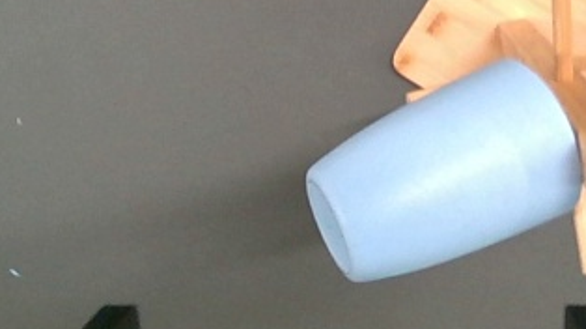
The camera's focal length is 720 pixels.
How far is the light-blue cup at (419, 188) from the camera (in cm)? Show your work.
True size ≈ 11.5 cm
Edges: (321, 233), (566, 122)
Apparent size = √((566 - 321)² + (233 - 122)²) = 269 px
Distance = focal length · true size / apparent size = 720 · 11.5 / 269 = 30.8 cm
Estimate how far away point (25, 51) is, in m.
0.638
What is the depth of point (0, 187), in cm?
66.8
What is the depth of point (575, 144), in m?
0.309
